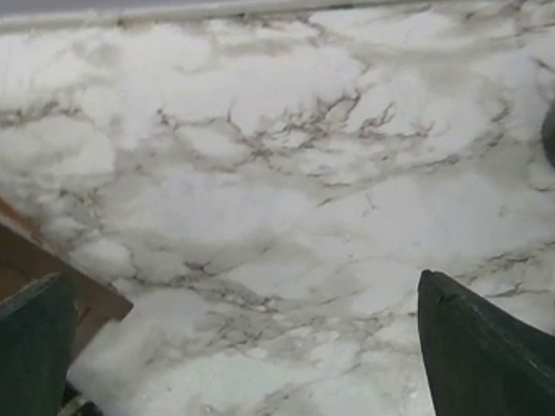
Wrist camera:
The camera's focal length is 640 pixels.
Estimate the camera's range to pixel x=266, y=111.
A: 22 centimetres
B: 207 centimetres
C: 98 centimetres
D: 47 centimetres
Answer: D
I need to know if pixel x=213, y=181 is closer than 20 centimetres to the camera.
A: No
B: Yes
Answer: A
Say which is nearer to the lens: pixel x=92, y=62 or pixel x=523, y=198.
A: pixel x=523, y=198
B: pixel x=92, y=62
Answer: A
How far back from the lens is pixel x=261, y=208?
A: 198 centimetres
B: 44 centimetres
C: 120 centimetres
D: 73 centimetres
Answer: B
Camera-to-pixel x=435, y=261 range?
A: 30 centimetres
B: 83 centimetres
C: 59 centimetres
D: 42 centimetres
Answer: D
